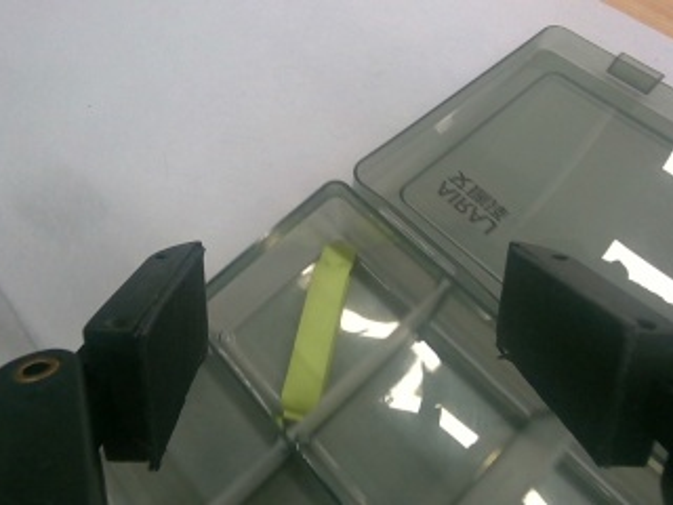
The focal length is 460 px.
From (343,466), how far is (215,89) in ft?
0.575

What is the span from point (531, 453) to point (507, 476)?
0.011 m

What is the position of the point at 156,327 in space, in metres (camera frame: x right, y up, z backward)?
(-0.028, -0.012, -0.070)

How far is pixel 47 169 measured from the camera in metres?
0.202

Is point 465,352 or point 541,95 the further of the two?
point 541,95

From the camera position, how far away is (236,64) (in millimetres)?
224

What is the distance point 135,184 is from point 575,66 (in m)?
0.208

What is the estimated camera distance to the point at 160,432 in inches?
2.87

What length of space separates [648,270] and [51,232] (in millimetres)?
241

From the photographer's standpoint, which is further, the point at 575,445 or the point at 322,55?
the point at 322,55

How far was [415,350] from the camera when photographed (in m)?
0.167

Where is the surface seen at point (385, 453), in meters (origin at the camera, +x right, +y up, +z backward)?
(0.016, -0.067, -0.154)

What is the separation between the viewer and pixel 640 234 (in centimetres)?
18.4

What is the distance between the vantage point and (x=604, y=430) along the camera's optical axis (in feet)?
0.245

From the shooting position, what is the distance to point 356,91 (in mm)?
216

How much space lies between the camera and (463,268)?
179 millimetres

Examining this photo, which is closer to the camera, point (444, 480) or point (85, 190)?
point (444, 480)

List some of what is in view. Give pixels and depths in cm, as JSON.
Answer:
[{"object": "yellow-green strip", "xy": [318, 325], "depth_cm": 16.0}]
